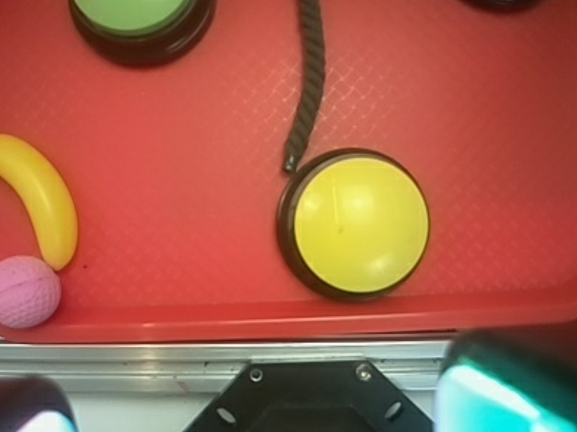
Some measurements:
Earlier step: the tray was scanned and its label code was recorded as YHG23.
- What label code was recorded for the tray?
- YHG23
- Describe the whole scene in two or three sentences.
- A red tray with a textured surface holds round, dome-topped buttons with dark rims, a dark rope, a curved yellow banana-shaped item and a pink ball. Below the tray there is a silver metal rail, and parts of a black gripper show along the bottom edge of the picture.
- closest to cam between the yellow button at pixel x=359, y=224 and the spot at x=520, y=22?
- The yellow button at pixel x=359, y=224 is the nearer one.
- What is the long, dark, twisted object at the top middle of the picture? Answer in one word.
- Rope
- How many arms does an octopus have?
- Eight arms
- Compute the norm of the vector from the yellow button at pixel x=359, y=224 to the spot at x=355, y=220.
- approx 0.003 metres
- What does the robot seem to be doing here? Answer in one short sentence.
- It seems to be reaching over a red tray to press a button or handle one of the items.
